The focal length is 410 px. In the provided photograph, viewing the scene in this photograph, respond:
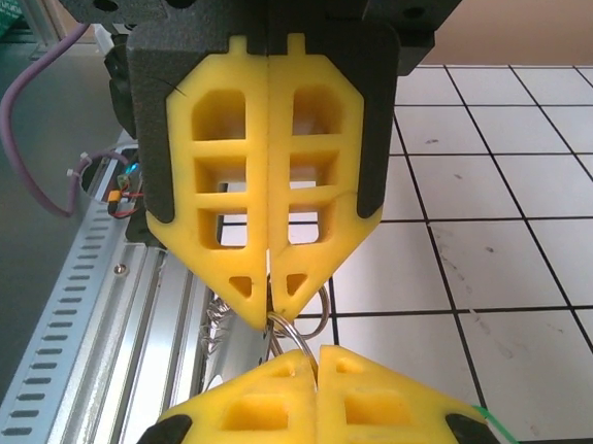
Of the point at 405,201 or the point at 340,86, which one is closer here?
the point at 340,86

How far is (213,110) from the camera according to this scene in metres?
0.084

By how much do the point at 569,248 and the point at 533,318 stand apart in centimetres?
9.5

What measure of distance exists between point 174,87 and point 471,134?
0.479 m

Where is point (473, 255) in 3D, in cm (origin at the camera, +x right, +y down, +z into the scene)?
(16.3, 3.1, 36.8)

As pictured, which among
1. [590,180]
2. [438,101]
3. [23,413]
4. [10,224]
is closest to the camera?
[23,413]

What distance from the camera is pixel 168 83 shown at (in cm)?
7.8

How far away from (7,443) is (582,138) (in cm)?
62.9

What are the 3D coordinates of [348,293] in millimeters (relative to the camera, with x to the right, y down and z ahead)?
(44, 60, 343)

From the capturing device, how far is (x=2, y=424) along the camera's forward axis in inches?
10.85

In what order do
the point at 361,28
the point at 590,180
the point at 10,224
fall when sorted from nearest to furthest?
1. the point at 361,28
2. the point at 10,224
3. the point at 590,180

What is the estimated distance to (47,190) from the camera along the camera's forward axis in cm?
42.0

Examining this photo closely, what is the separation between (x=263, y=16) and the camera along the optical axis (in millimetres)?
76

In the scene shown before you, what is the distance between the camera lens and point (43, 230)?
15.21 inches

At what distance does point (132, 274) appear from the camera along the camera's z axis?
35.2cm

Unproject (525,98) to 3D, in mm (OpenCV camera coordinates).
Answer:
(312, -168, 542)

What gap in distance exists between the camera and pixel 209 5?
0.247 ft

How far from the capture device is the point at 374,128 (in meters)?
0.084

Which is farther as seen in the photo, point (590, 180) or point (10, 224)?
point (590, 180)

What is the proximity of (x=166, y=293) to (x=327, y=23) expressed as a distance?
30.5 centimetres

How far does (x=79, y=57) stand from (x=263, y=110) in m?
0.643

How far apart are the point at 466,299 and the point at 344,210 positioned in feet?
0.954
